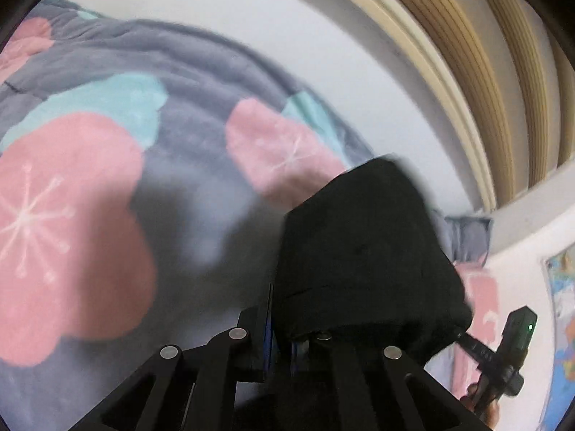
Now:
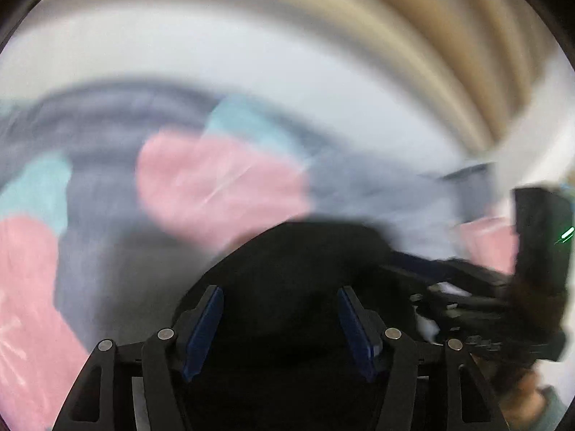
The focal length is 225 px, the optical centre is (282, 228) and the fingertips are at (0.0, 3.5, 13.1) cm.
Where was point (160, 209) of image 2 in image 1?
[243, 159]
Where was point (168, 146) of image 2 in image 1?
[258, 112]
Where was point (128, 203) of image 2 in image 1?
[217, 144]
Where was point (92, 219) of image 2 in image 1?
[182, 145]
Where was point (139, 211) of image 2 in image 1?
[225, 154]
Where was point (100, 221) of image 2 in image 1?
[190, 149]
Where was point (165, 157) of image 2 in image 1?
[254, 120]
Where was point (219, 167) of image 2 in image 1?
[291, 145]
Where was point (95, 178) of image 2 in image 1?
[190, 112]
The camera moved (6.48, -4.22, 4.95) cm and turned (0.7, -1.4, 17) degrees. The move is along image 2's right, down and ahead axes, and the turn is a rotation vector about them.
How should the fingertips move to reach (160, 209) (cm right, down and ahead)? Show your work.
In image 1: (243, 159)
Lens distortion: too large to triangulate
Estimated depth ≈ 20.6 cm
Right of the camera ≈ -12.5 cm
Down from the camera ≈ -2.0 cm
Offset = (right, down, depth) - fingertips = (-12.5, -2.0, 20.6) - (0.0, 3.5, 13.1) = (-12.5, -5.5, 7.5) cm
If I closed now, would that point be between the fingertips? no
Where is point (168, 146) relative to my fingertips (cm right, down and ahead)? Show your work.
In image 1: (258, 112)
Lens distortion: too large to triangulate
Estimated depth ≈ 24.1 cm
Right of the camera ≈ -14.2 cm
Down from the camera ≈ -10.2 cm
Offset = (right, down, depth) - fingertips = (-14.2, -10.2, 24.1) - (0.0, 3.5, 13.1) = (-14.2, -13.7, 11.0) cm
If I closed now, would that point be between the fingertips? no
